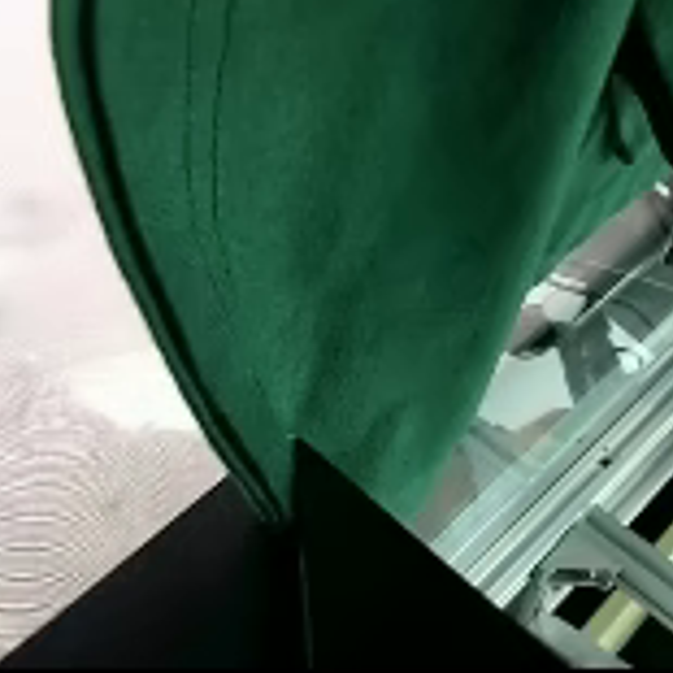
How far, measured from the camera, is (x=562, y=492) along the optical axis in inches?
20.78

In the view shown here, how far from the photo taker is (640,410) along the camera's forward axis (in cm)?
56.2

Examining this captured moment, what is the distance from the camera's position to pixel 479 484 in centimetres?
50.1

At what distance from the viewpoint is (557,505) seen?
52.3 cm

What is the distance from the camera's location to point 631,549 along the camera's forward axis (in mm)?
509

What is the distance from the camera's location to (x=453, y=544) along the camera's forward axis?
1.662ft
